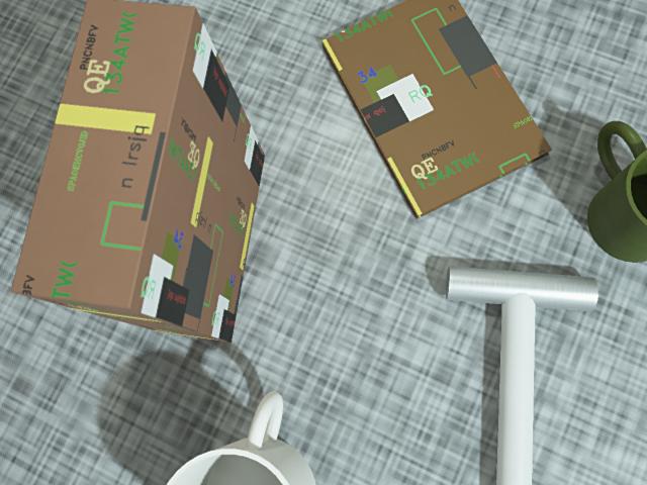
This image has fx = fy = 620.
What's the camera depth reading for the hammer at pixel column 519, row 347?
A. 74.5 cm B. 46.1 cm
B.
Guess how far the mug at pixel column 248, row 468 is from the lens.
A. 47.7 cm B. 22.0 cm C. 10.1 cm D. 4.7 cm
A.
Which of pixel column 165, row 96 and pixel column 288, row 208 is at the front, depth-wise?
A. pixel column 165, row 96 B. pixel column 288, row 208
A.
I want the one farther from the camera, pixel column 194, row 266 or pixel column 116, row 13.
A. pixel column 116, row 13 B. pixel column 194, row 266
B.
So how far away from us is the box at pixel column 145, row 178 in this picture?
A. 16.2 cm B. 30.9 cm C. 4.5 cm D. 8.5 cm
B.
